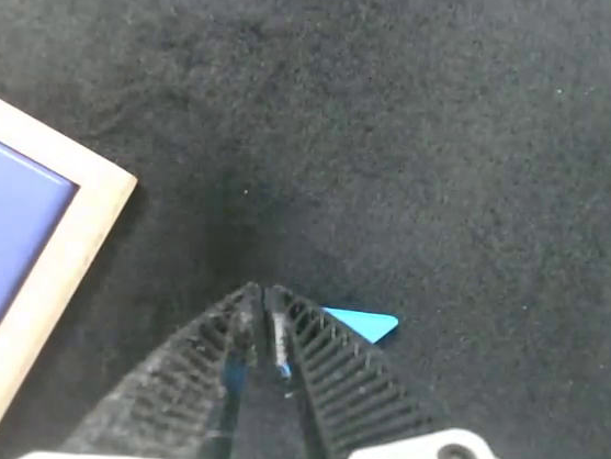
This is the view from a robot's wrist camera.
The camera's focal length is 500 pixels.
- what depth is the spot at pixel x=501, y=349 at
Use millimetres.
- 156 millimetres
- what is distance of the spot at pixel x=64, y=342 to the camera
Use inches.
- 5.7 inches
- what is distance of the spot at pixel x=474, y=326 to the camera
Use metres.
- 0.155 metres
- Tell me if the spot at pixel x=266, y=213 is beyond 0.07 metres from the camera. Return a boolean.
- true
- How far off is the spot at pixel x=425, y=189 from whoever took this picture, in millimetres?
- 154 millimetres
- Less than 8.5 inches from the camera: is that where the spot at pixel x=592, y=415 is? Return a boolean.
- true
